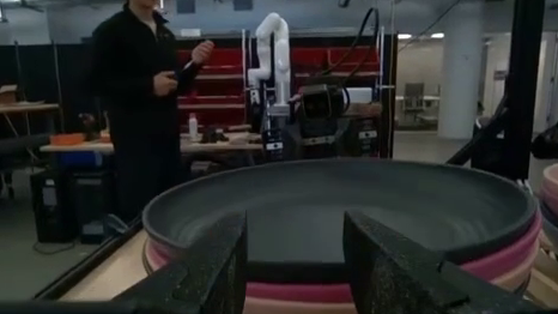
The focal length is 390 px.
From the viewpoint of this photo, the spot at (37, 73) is 4773 millimeters away.
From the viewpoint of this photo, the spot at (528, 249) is 149 millimeters away.
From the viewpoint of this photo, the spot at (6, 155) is 3977 millimeters away.
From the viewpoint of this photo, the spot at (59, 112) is 4585 millimeters away.
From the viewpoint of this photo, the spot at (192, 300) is 59 millimeters away.
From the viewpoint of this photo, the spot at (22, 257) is 2892 millimeters away.
